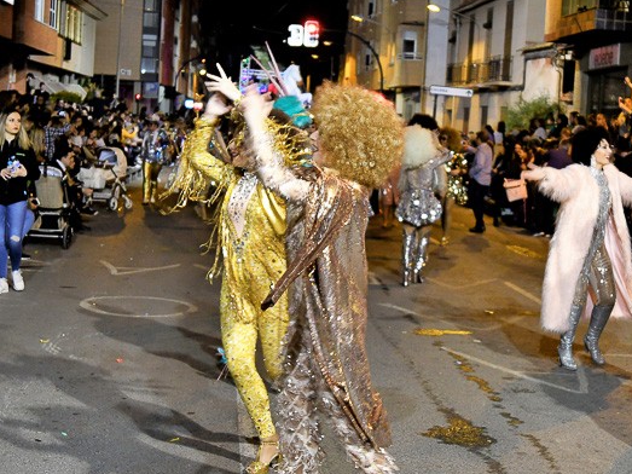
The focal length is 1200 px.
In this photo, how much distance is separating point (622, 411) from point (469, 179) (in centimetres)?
1750

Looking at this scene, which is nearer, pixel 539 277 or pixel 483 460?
pixel 483 460

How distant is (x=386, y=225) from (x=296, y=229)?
18.5m

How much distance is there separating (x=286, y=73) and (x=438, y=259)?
37.3ft

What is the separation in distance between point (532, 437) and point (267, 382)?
2.14 metres

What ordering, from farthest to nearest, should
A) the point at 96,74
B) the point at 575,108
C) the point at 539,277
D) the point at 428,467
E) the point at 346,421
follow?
the point at 96,74
the point at 575,108
the point at 539,277
the point at 428,467
the point at 346,421

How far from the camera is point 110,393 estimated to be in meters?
8.34

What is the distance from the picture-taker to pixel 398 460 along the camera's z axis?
687 cm

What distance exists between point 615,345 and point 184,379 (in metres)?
4.49

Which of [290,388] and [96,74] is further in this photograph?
[96,74]

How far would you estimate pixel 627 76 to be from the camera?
3022cm

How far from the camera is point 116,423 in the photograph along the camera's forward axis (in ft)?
24.5

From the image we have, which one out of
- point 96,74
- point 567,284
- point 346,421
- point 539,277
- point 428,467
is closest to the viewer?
point 346,421

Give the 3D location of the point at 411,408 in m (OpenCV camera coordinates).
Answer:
(0.65, 1.17, 8.23)

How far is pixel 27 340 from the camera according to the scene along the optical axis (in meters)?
10.2

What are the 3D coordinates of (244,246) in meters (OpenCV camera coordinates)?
(-0.37, 0.05, 6.32)

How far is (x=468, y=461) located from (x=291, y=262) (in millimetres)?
2142

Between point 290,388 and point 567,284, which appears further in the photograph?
point 567,284

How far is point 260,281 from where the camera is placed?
631 centimetres

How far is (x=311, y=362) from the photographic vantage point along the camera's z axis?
5.37m

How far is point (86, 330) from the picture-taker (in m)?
10.8

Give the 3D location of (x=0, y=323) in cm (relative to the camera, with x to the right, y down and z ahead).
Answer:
(-288, 79, 1099)

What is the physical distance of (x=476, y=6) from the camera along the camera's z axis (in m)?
53.8
